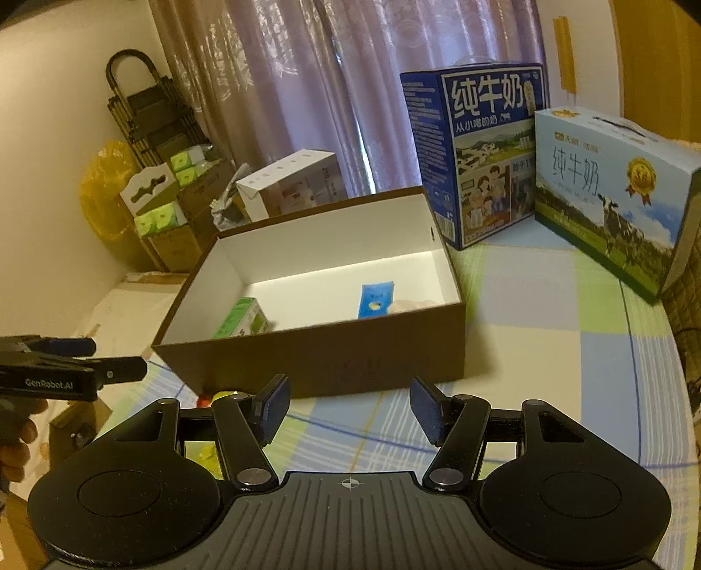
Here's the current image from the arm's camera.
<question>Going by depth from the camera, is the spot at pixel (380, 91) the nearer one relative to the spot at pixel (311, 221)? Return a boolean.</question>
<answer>false</answer>
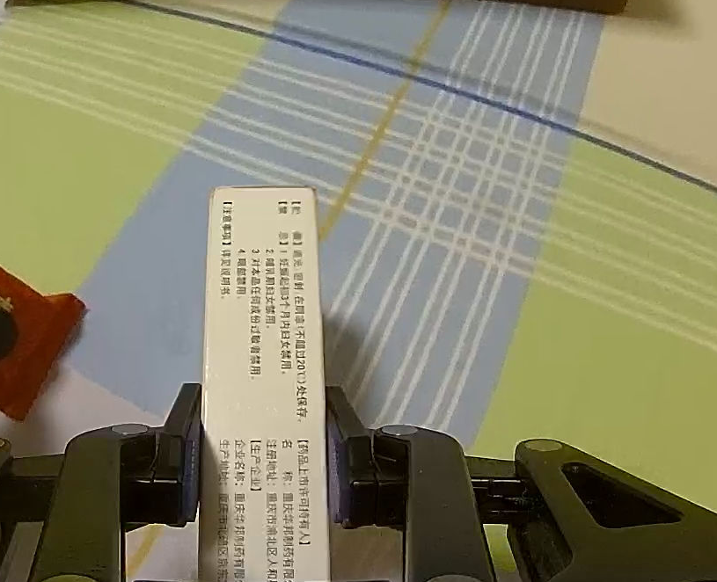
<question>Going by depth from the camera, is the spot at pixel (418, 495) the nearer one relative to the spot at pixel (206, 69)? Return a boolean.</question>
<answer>true</answer>
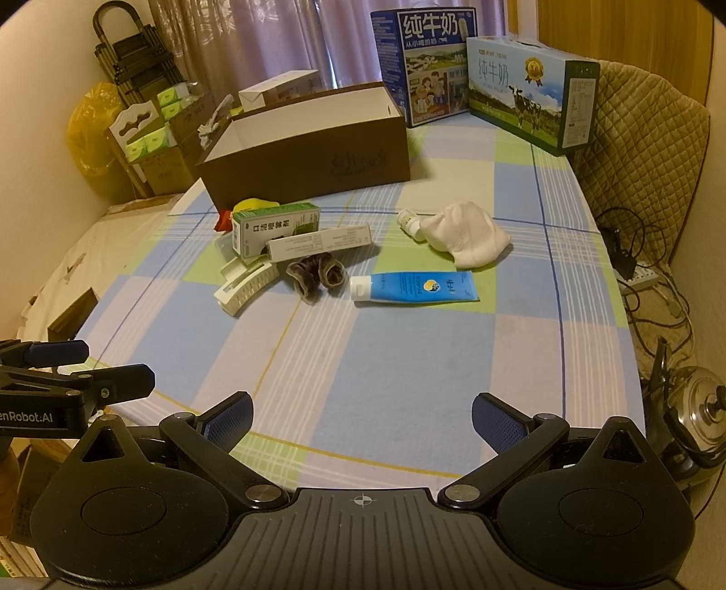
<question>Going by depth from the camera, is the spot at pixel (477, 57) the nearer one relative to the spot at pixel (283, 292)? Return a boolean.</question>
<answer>false</answer>
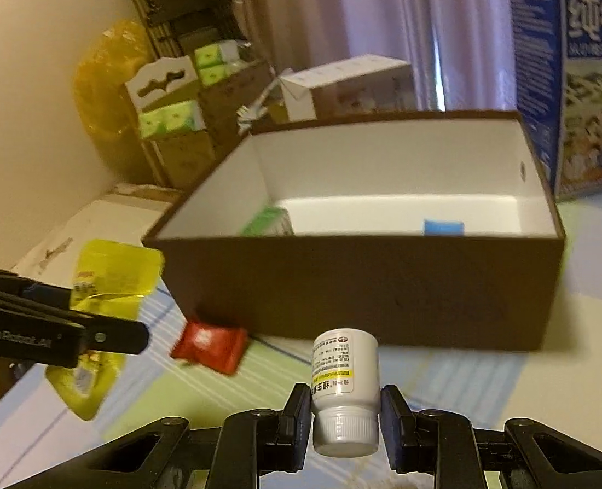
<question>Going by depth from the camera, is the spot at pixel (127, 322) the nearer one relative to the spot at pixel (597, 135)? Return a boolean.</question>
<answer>true</answer>
